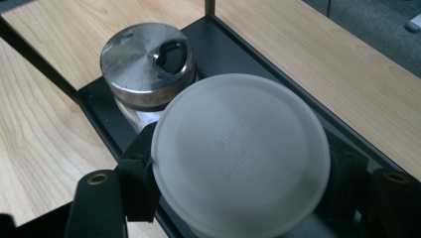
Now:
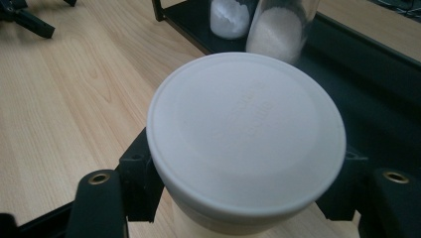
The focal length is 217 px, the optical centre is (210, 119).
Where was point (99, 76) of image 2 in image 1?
out of view
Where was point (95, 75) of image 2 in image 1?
out of view
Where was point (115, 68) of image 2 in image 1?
out of view
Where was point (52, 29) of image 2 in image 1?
out of view
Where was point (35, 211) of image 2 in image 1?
out of view
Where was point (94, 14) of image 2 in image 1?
out of view
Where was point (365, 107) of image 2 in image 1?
out of view
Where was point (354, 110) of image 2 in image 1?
out of view
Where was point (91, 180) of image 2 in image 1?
on the gripper
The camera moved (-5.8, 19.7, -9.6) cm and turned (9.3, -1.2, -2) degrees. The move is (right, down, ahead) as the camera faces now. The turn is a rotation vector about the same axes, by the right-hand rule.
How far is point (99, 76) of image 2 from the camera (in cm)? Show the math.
In image 1: out of view, so can't triangulate
Estimated depth: about 26.0 cm
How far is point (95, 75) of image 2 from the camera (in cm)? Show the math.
In image 1: out of view, so can't triangulate
Estimated depth: about 26.1 cm
